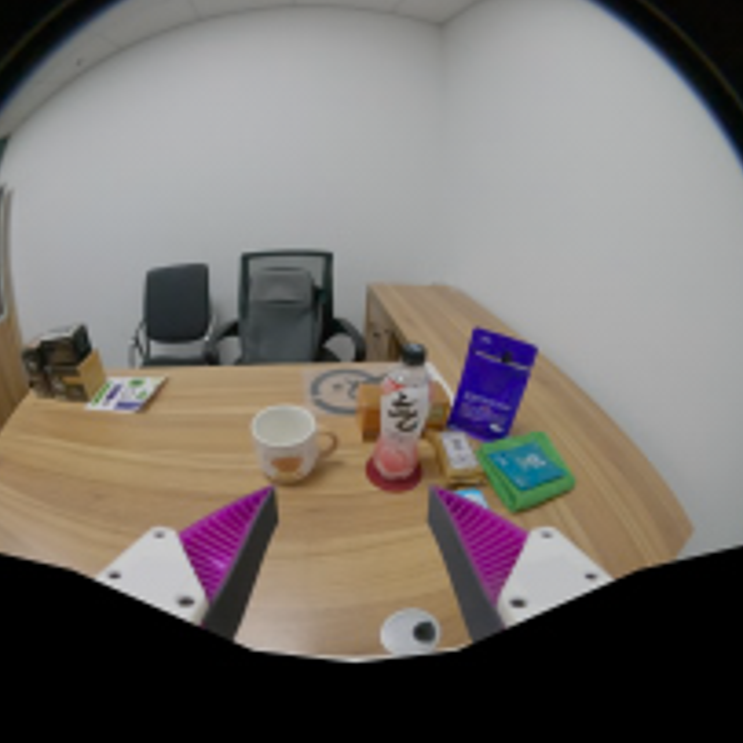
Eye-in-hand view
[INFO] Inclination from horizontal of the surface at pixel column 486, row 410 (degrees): 79°
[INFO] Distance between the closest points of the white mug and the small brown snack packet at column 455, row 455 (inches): 6 in
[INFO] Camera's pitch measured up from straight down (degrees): 60°
